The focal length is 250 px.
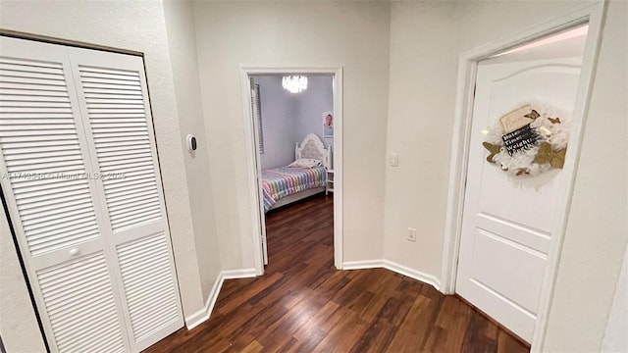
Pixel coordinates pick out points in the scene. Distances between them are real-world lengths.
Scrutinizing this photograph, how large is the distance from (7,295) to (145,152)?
2.98 feet

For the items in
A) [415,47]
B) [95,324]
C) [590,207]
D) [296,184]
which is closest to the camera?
[590,207]

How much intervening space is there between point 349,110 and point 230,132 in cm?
111

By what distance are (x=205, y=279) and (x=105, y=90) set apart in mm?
1529

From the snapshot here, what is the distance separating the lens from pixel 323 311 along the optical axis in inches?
83.0

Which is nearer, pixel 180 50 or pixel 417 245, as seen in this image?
pixel 180 50

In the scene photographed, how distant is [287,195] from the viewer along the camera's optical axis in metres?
4.67

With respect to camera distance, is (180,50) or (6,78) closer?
(6,78)

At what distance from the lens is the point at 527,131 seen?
1573 mm

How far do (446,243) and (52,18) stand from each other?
9.49 feet

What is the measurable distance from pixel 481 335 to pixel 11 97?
3060mm

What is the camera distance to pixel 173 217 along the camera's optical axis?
1.76 m

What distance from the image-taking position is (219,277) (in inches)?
96.0

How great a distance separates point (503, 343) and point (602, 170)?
141 cm

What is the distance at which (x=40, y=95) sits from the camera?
1226 millimetres

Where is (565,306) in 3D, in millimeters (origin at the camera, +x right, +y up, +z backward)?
(1148, -593, -1155)

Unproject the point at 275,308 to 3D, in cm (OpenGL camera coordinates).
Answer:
(-33, -112, -215)

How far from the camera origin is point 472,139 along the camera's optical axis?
193cm

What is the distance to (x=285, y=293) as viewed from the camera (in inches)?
92.0

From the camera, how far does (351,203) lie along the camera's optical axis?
101 inches

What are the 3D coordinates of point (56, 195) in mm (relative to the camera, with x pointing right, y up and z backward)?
(-1338, -99, -1316)

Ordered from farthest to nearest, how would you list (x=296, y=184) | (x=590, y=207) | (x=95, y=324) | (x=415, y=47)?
(x=296, y=184) > (x=415, y=47) > (x=95, y=324) > (x=590, y=207)

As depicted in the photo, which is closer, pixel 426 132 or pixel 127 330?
pixel 127 330
